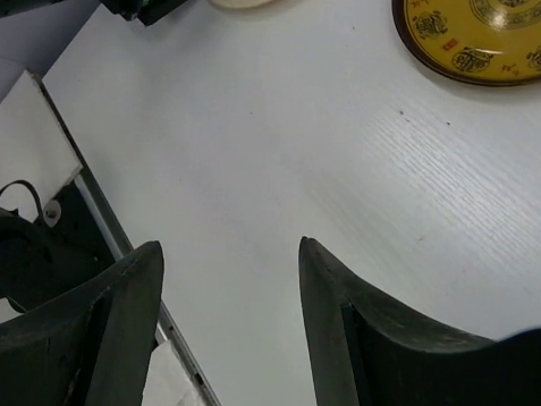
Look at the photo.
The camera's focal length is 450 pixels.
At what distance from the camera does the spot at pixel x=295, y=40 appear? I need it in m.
Approximately 0.364 m.

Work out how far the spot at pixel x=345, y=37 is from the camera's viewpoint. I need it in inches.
Approximately 13.5 in.

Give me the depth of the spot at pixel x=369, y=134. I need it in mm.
321 mm or so.

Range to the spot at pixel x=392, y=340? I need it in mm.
Depth: 68 mm.

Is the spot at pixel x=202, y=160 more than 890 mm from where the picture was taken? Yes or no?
no

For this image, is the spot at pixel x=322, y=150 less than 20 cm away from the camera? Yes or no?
no

